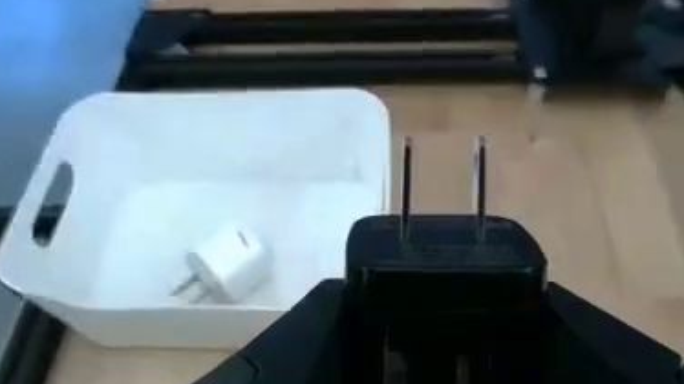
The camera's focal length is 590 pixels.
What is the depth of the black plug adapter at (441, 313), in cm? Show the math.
Real size ≈ 3.1 cm
Edges: (344, 313), (540, 313)
Apparent size = 540 - 344 = 196 px
Depth = focal length × real size / apparent size = 590 × 3.1 / 196 = 9.3 cm
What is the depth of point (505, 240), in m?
0.100
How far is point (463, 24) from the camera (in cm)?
49.7
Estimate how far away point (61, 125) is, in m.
0.350
